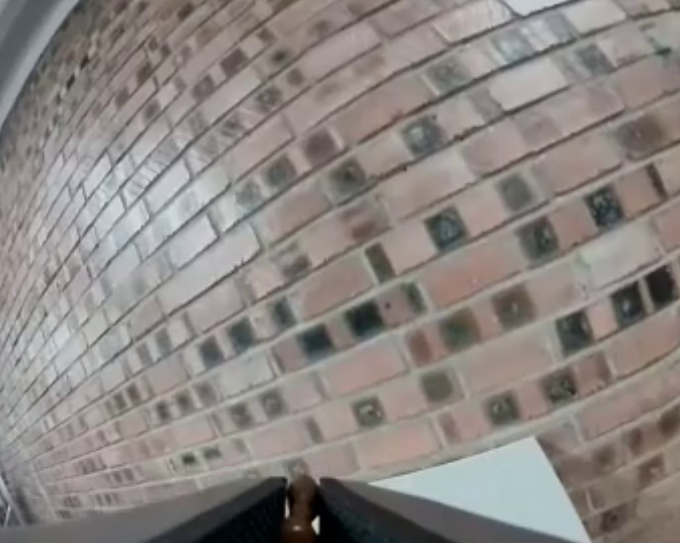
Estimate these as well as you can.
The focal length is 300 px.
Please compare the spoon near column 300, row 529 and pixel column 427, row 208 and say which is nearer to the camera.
Looks like the spoon near column 300, row 529.
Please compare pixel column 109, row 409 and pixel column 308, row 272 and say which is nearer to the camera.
Looks like pixel column 308, row 272.
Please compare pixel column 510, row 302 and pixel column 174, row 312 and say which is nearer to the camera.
Looks like pixel column 510, row 302.
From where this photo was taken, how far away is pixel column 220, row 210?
Roughly 469 mm from the viewpoint.
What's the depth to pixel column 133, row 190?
531 mm or so.
